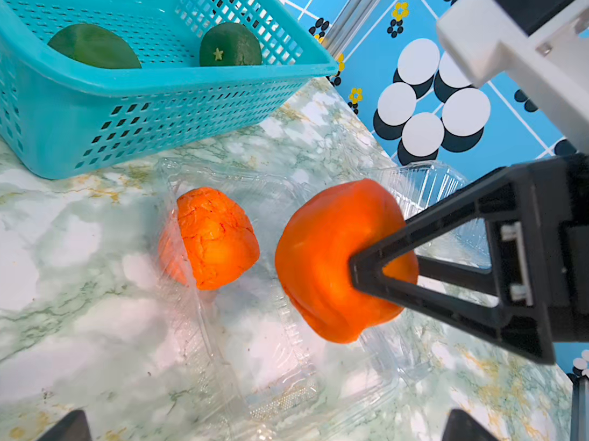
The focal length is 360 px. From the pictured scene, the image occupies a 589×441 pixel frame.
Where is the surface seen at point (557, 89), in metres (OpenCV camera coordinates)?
(0.098, -0.046, 0.148)

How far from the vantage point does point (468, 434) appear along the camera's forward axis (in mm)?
89

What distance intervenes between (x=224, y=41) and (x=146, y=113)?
0.21 metres

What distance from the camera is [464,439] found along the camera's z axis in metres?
0.09

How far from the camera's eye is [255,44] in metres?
0.41

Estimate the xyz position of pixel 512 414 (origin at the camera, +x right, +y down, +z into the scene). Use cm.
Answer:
(23.6, 20.1, 42.2)

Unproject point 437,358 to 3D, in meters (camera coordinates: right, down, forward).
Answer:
(0.146, 0.135, 0.394)

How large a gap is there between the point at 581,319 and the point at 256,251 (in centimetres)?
17.0

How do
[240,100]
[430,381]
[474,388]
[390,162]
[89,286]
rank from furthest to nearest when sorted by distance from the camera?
1. [390,162]
2. [474,388]
3. [430,381]
4. [240,100]
5. [89,286]

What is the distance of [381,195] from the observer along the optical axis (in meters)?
0.20

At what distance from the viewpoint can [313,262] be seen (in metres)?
0.18

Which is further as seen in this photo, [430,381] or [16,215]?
[430,381]

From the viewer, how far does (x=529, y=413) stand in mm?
445

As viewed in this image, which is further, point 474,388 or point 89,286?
point 474,388

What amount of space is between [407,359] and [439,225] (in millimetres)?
245

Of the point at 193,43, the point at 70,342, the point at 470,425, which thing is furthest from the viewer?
the point at 193,43

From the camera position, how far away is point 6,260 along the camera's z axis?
18.1cm

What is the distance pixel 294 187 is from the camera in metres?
0.42

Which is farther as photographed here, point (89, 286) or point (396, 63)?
point (396, 63)

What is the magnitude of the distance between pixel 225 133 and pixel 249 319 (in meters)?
0.21

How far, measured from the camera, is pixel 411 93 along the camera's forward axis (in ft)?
2.47

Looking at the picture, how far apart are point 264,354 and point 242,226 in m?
0.09

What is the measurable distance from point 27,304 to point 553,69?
0.840 feet
